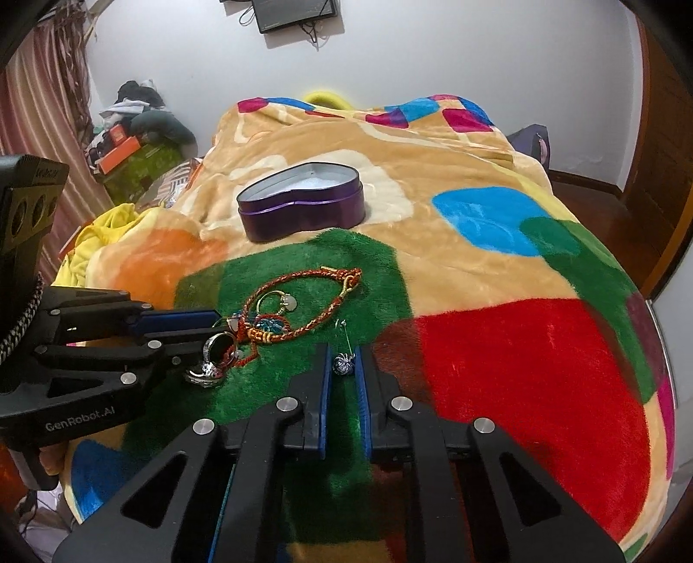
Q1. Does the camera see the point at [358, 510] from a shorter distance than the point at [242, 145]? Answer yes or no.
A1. Yes.

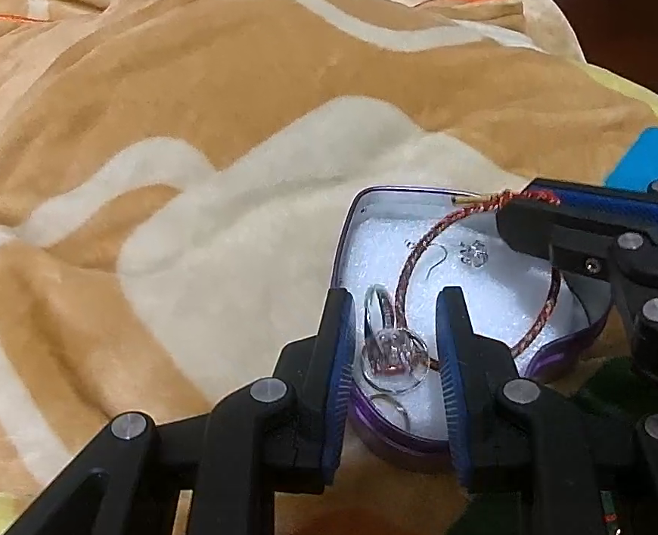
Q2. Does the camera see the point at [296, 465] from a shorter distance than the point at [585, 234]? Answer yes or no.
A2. Yes.

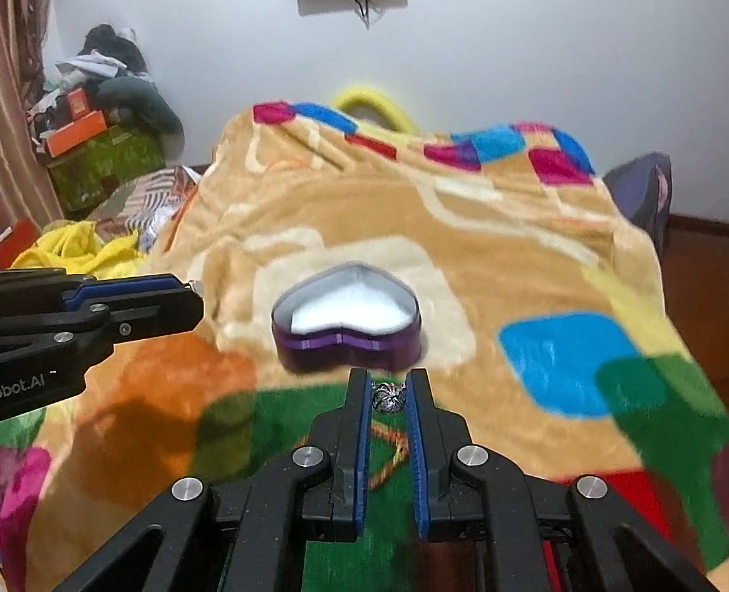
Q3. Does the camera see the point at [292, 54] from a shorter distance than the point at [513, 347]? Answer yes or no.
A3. No.

